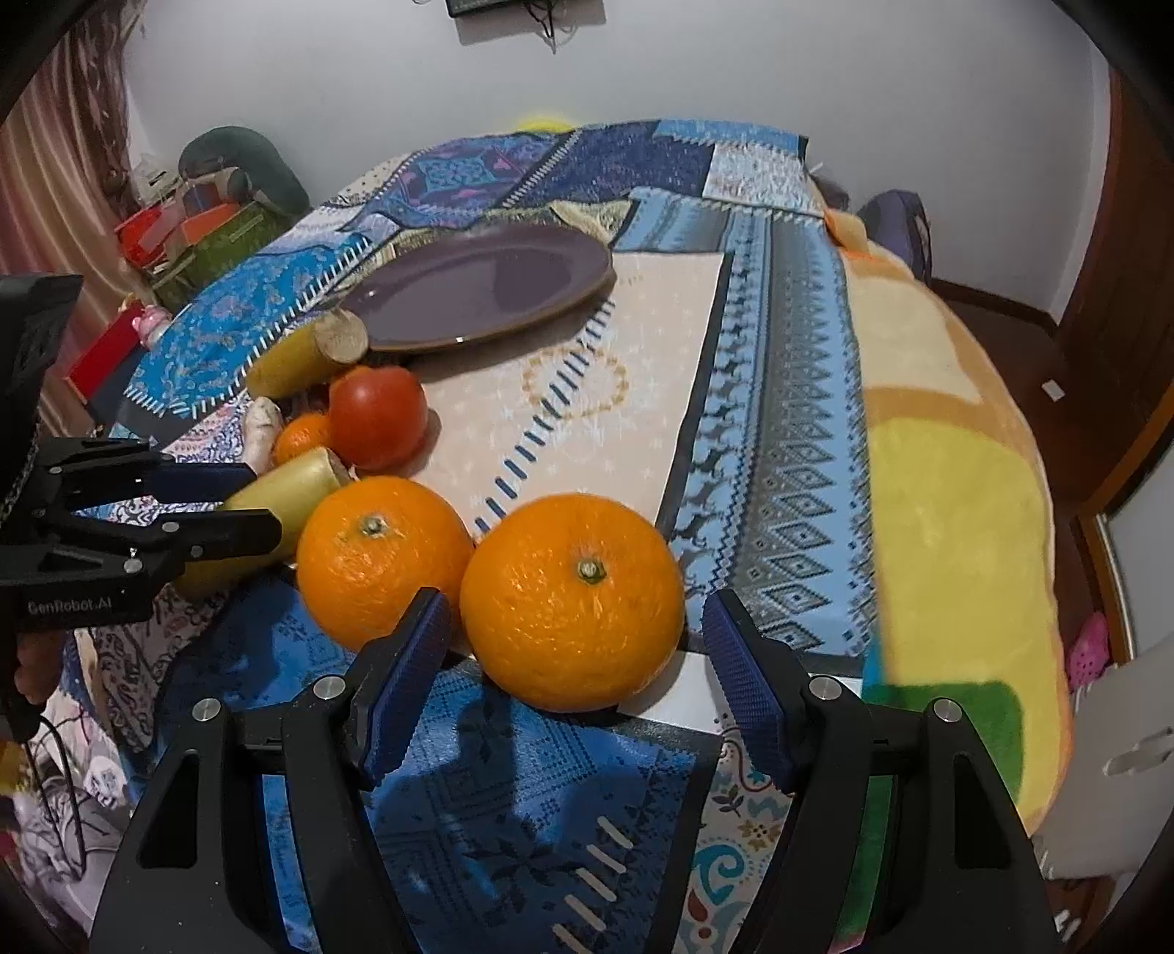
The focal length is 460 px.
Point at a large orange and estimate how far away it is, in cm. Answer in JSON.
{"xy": [572, 594], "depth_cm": 10.3}
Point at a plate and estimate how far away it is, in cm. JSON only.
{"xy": [499, 279], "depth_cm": 29.3}
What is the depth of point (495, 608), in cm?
10.5
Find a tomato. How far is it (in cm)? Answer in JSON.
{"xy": [376, 405], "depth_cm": 17.8}
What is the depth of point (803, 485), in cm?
16.8
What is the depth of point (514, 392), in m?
0.22
